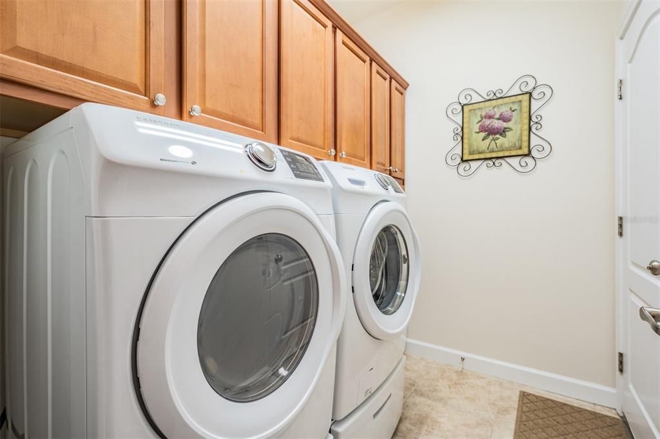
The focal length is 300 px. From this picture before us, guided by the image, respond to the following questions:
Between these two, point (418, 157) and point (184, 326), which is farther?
point (418, 157)

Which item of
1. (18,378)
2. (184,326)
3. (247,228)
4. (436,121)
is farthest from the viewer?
(436,121)

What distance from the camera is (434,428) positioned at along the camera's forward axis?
1570 mm

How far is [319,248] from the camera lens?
2.85 ft

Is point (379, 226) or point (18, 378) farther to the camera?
point (379, 226)

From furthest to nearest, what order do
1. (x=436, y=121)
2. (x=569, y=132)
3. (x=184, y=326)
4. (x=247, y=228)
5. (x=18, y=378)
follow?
(x=436, y=121)
(x=569, y=132)
(x=18, y=378)
(x=247, y=228)
(x=184, y=326)

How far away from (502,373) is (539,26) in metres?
2.28

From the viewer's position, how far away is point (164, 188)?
1.83ft

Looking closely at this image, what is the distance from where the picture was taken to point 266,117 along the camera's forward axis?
3.85 feet

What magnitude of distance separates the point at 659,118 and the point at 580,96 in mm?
791

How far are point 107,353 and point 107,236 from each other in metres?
0.20

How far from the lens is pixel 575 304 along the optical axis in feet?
6.09

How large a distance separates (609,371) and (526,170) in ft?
4.19

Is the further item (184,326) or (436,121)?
(436,121)

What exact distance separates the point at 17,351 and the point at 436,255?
2226 millimetres

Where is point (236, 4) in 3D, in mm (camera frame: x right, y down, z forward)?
(-322, -740, 1033)

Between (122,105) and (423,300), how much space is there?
2.24 metres

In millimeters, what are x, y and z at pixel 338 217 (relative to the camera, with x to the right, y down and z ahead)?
(31, -8, 1080)

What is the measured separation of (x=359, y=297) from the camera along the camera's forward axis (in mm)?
1123

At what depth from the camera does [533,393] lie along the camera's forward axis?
188cm

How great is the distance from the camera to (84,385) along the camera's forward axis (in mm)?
523

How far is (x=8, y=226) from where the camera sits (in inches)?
32.5

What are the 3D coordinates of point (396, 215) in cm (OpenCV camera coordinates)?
(30, -2, 136)
